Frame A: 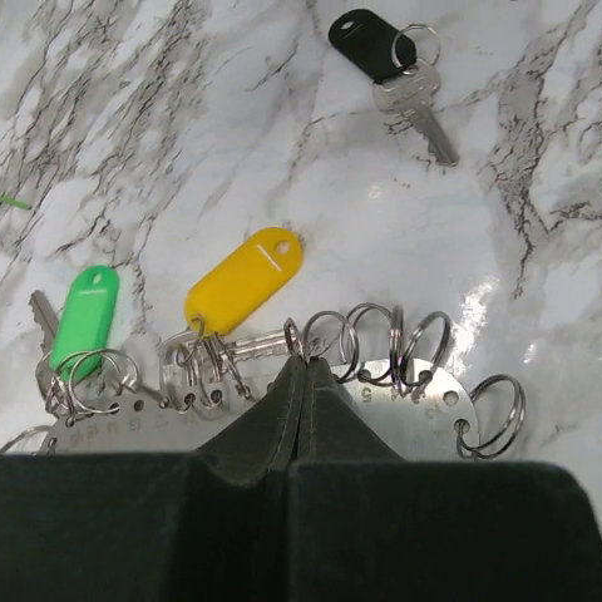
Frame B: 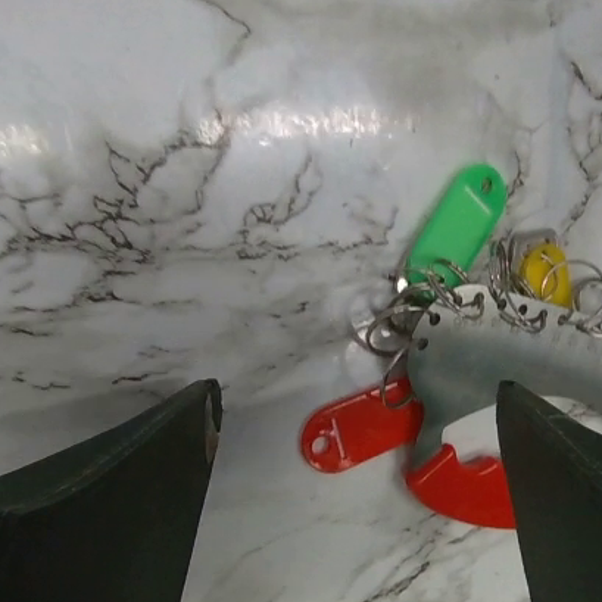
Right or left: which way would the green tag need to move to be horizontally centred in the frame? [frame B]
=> left
